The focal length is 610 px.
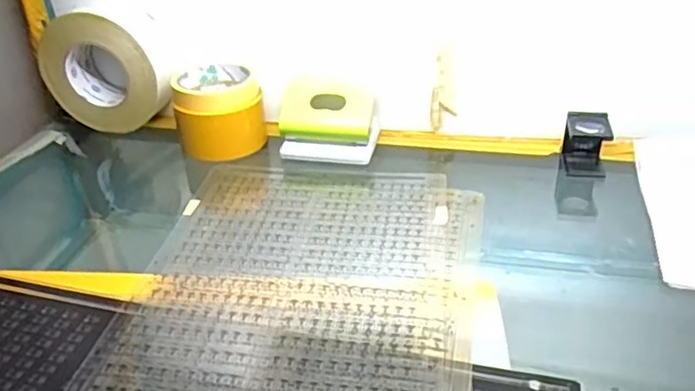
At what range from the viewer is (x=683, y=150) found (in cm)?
60.7

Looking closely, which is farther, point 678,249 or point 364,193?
point 364,193

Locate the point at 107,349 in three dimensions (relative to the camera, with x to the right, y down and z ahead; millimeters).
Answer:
(-169, 109, 433)

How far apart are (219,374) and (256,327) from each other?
4.8 centimetres

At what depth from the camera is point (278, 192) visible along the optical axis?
1.986 ft

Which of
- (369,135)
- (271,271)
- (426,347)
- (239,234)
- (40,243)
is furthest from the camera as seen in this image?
(40,243)

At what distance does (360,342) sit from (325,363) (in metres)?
0.030

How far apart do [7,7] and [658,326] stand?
3.053ft

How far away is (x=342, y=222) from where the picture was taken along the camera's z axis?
558 mm

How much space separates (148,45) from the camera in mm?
695

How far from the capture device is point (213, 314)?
18.00 inches

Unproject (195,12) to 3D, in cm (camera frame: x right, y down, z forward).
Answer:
(-18.0, -21.8, 72.9)

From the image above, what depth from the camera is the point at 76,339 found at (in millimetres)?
445

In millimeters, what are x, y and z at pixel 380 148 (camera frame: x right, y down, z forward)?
(38, -54, 705)

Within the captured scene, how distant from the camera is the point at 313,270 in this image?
0.498 metres

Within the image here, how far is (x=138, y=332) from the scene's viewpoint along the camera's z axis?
0.446 meters

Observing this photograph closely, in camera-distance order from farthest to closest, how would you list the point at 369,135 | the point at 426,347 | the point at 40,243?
the point at 40,243, the point at 369,135, the point at 426,347

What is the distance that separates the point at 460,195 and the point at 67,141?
498 mm

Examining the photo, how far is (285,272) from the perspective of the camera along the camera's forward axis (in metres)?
0.497

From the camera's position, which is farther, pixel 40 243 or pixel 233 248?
pixel 40 243

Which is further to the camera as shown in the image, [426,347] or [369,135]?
[369,135]

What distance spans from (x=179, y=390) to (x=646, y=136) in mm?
511

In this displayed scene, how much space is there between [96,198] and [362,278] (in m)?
0.526
